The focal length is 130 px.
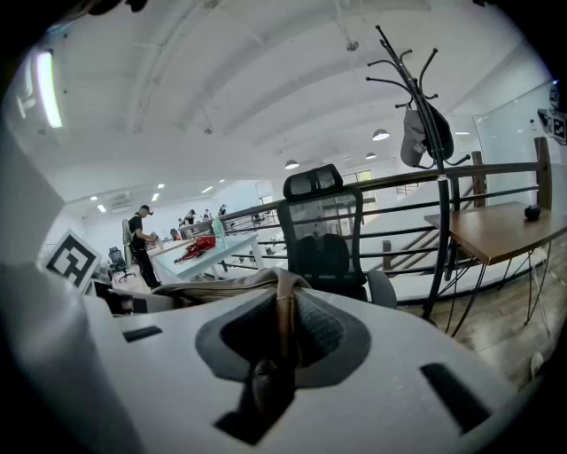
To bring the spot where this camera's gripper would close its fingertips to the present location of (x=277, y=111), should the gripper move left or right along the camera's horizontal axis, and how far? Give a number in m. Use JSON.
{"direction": "left", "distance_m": 0.162}

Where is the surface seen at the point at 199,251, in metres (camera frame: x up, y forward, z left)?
(-0.228, 1.016, 0.717)

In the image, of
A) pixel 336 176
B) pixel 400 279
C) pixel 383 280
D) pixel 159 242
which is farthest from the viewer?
pixel 159 242

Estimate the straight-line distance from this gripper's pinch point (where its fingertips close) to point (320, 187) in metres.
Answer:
0.707

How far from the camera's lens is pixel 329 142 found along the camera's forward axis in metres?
3.975

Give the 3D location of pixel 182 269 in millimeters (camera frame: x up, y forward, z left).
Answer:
(-286, 713, 655)

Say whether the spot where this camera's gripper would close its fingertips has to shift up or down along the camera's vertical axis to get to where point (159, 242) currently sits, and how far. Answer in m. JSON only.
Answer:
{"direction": "down", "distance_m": 0.294}

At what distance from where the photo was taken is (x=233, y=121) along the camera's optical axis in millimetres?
2902

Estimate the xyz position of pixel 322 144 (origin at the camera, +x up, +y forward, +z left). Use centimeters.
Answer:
(278.2, 410.2, -131.6)

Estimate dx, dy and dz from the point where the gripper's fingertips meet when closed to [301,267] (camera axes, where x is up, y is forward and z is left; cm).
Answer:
(-20.8, 68.1, -11.5)

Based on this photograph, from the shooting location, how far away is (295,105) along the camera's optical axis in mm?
2873

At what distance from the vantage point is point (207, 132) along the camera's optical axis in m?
2.525

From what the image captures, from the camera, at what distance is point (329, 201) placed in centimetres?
70.6

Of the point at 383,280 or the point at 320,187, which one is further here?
the point at 320,187

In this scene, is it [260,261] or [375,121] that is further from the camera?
[375,121]

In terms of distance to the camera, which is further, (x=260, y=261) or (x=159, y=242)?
(x=159, y=242)

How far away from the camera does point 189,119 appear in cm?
211.6

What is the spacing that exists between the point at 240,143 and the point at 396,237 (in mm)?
4982

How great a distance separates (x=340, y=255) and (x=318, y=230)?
187 mm

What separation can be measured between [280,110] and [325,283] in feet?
13.638

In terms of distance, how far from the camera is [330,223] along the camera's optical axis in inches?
27.84

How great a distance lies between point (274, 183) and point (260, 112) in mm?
2976

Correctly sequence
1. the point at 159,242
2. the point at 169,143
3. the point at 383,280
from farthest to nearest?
the point at 169,143, the point at 159,242, the point at 383,280

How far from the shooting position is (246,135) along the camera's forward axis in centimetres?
373.4

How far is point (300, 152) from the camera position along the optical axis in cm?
460.2

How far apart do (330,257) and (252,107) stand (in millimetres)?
3874

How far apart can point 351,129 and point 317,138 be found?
3.687 ft
